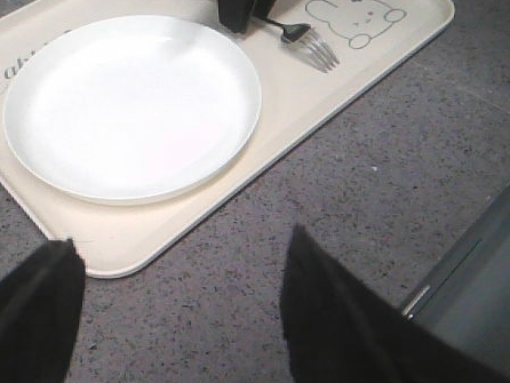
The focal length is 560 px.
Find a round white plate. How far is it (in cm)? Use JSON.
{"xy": [132, 108], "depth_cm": 41.5}
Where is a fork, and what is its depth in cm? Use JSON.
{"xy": [300, 34], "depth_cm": 44.9}
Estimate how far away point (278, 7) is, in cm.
48.8
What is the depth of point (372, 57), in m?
0.440
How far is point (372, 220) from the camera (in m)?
0.348
